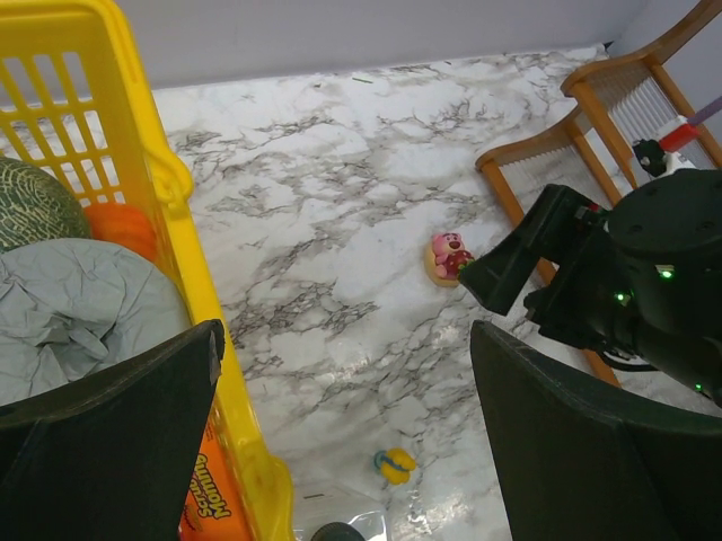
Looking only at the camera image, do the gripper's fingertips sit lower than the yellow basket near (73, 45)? yes
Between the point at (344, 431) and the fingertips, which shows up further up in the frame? the fingertips
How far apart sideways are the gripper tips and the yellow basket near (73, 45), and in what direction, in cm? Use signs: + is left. 17.7
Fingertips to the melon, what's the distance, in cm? 26.0
